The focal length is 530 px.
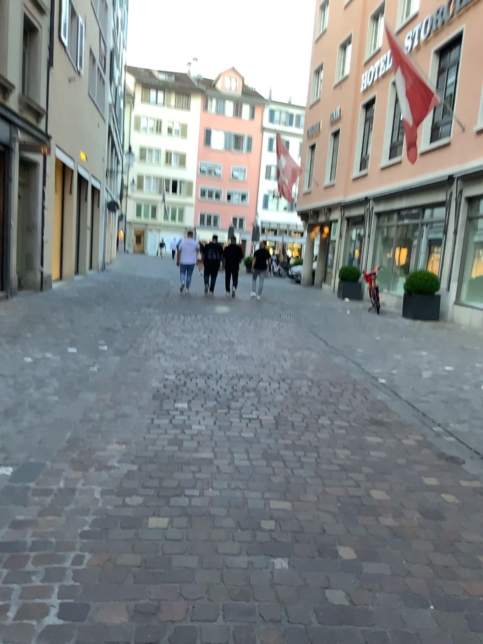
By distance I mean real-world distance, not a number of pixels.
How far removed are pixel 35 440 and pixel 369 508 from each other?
2070 millimetres

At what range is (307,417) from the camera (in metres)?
4.15

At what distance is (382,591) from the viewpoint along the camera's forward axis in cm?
201

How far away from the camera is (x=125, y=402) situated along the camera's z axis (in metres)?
4.24

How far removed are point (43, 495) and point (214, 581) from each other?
1.07m

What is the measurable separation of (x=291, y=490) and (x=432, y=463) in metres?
1.10

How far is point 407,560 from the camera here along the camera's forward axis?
7.28 ft

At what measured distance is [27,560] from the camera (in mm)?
2059

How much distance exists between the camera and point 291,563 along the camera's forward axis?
7.02ft

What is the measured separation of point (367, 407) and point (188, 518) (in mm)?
2535

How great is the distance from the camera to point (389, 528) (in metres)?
2.47

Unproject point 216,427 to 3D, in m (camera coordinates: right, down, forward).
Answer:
(-0.17, 0.79, 3.76)

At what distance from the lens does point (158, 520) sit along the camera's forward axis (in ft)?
7.93

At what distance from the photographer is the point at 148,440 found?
345 cm

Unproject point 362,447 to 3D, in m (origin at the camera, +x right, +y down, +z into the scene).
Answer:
(0.81, 0.89, 3.58)

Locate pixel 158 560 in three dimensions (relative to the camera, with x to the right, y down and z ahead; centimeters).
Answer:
(-32, 97, 211)
